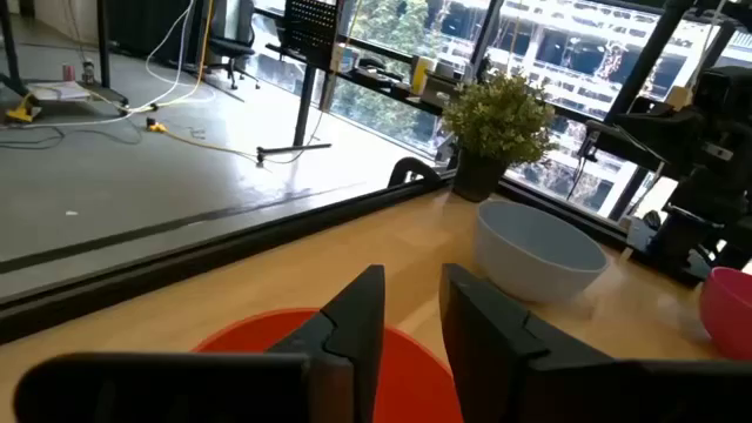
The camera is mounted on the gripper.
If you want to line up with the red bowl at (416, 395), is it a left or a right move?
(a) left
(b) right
b
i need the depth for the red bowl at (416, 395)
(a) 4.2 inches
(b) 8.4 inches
b
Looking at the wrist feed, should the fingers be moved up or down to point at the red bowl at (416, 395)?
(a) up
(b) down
b
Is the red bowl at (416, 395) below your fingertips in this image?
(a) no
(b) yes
b
